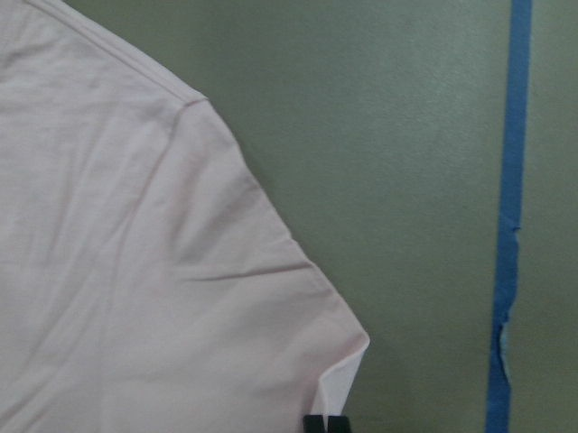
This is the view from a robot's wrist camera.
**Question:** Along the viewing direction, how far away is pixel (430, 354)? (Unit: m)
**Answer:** Depth: 0.193 m.

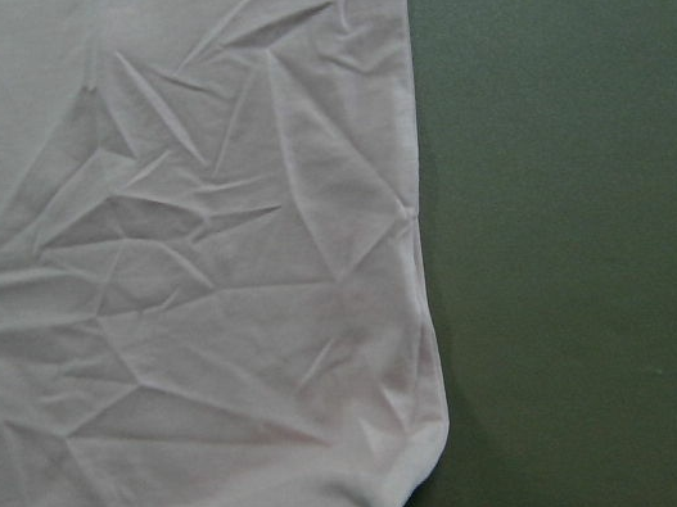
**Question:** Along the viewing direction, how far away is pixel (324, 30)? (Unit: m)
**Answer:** Depth: 0.209 m.

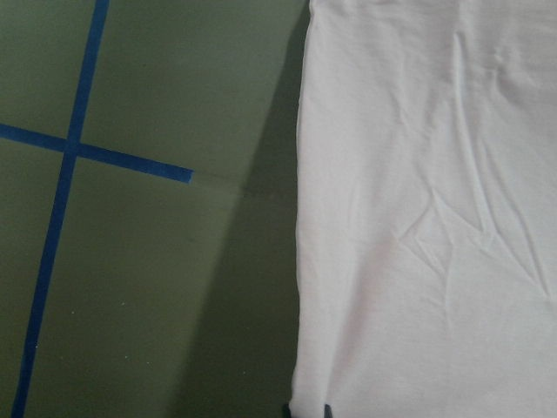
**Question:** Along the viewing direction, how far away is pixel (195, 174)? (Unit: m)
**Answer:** Depth: 0.289 m.

